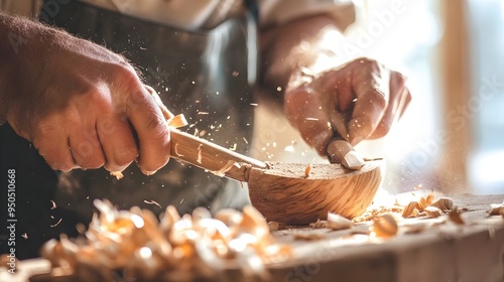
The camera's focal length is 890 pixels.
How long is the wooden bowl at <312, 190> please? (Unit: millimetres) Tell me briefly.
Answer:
At full length, the wooden bowl at <312, 190> measures close to 100 millimetres.
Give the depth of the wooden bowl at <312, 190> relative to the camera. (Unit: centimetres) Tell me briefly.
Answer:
Seen from the camera, the wooden bowl at <312, 190> lies at a depth of 68 centimetres.
